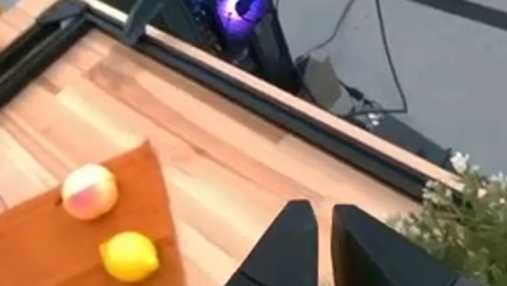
how wide would u say the lemon near (128, 250) is
(in centimeters) Tell me briefly. Maybe 4.6 centimeters.
Depth estimate for the lemon near (128, 250), please. (in centimeters) Answer in a sentence. It's roughly 48.8 centimeters from the lens.
